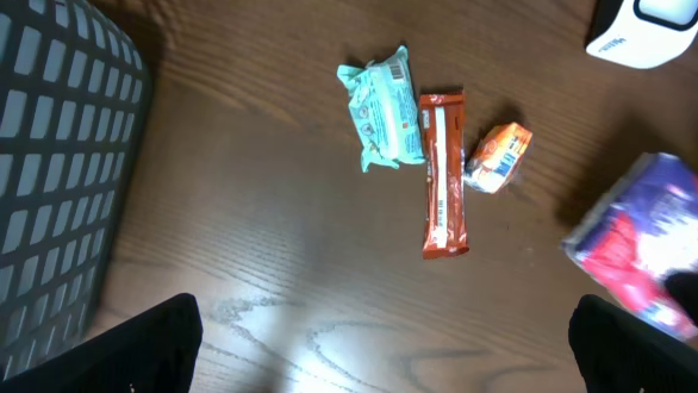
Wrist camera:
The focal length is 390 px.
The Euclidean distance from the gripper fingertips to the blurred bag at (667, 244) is 39.1 centimetres.
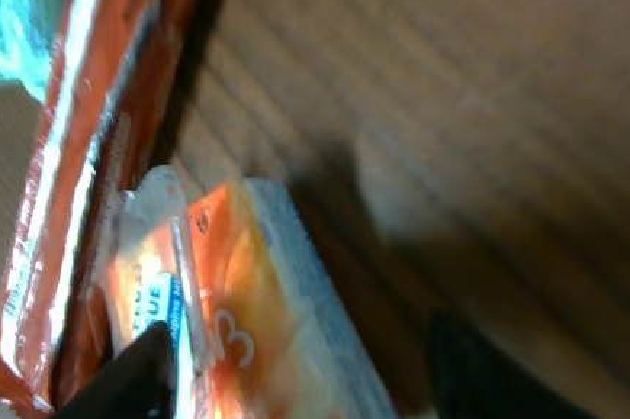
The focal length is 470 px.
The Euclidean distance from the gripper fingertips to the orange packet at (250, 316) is 1.1 centimetres.
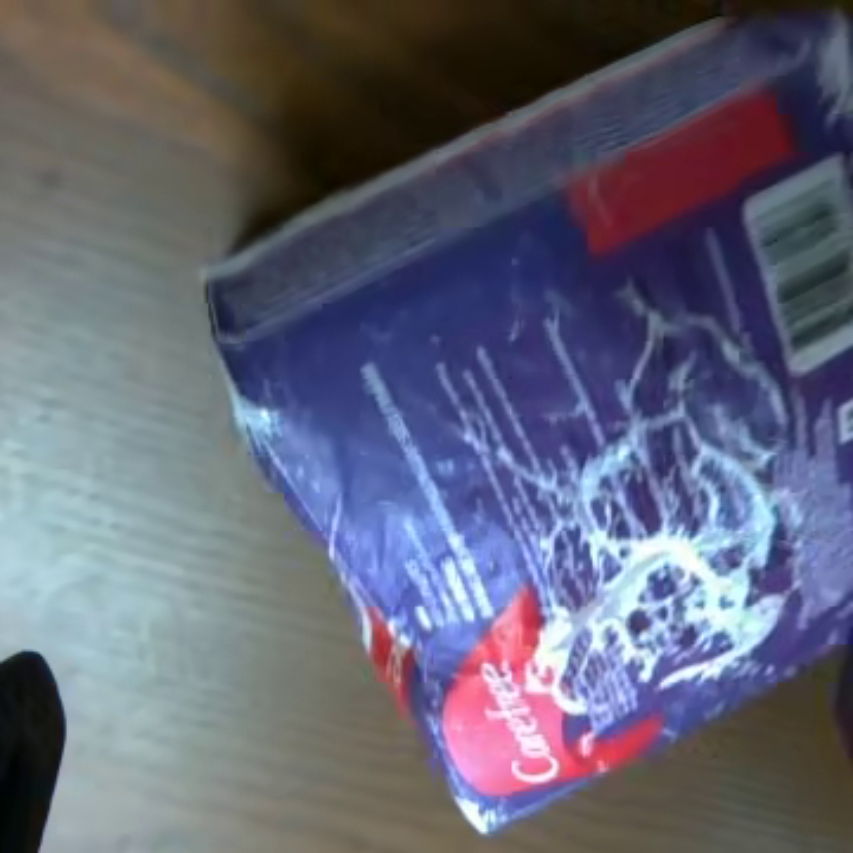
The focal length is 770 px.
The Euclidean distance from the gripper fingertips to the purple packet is 5.6 centimetres.
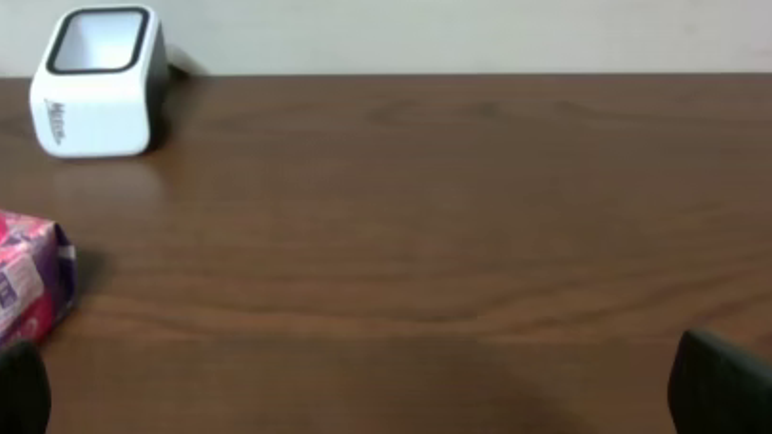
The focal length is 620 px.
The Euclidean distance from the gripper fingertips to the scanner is 41.7 centimetres.
